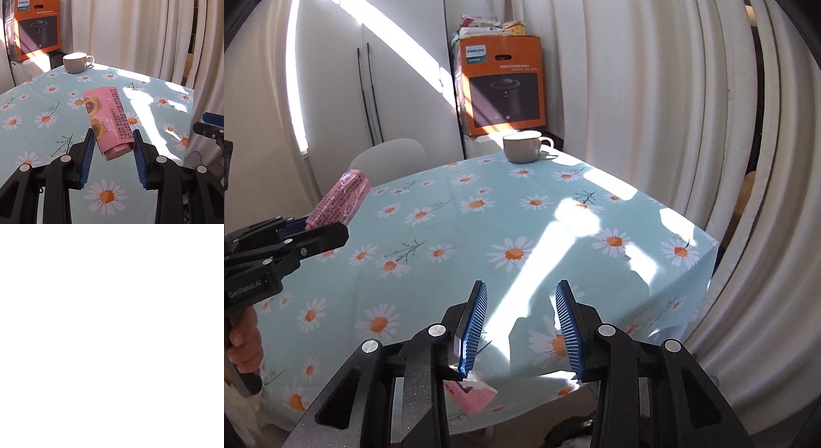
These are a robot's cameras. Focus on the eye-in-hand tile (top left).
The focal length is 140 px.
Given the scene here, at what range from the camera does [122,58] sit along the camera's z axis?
0.912 metres

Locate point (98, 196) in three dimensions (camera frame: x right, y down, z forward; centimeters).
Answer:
(-2.0, 12.9, 18.2)

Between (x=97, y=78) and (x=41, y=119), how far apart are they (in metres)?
0.270

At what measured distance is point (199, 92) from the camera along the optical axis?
2.296 ft

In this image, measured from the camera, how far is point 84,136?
0.922ft

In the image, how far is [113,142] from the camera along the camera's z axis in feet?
0.325

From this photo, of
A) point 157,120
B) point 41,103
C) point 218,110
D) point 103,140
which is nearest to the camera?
point 103,140

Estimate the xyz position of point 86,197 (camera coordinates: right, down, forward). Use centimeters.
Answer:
(-3.8, 13.0, 18.0)

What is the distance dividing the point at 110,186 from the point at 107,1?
3.295 feet

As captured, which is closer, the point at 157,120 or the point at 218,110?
the point at 157,120

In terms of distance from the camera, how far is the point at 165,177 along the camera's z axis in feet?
0.212

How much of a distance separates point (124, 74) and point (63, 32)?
0.956m

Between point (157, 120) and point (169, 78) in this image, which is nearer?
point (157, 120)

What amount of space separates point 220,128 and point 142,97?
27.9cm

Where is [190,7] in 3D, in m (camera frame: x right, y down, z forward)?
(0.435, -0.563, 0.504)

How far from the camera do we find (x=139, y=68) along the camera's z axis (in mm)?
897

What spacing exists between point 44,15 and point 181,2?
0.982m

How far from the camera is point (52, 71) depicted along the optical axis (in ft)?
1.874

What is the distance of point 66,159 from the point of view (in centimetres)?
7.8

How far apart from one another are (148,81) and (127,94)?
13.4 cm

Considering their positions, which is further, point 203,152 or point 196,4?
point 203,152

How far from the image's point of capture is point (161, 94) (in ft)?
1.407

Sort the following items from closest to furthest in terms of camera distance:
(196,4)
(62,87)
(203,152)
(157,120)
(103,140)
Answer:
(103,140) < (157,120) < (62,87) < (196,4) < (203,152)
